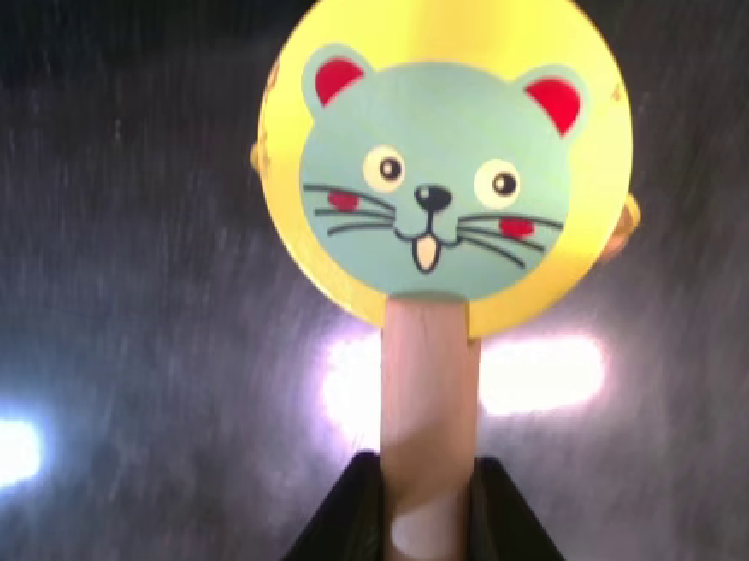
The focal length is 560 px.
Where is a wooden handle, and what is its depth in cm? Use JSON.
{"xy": [430, 354], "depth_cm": 7.6}
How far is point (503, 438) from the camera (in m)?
0.24
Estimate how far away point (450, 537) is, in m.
0.08
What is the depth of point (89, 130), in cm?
21.0
